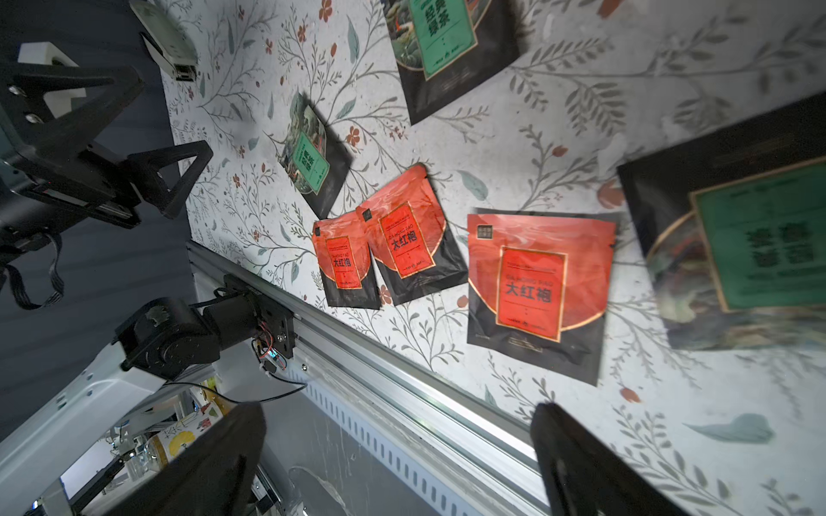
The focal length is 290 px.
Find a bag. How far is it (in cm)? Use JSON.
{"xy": [414, 248], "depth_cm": 22.3}
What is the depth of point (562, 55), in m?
0.14
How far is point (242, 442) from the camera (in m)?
0.08
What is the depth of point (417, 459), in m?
0.29
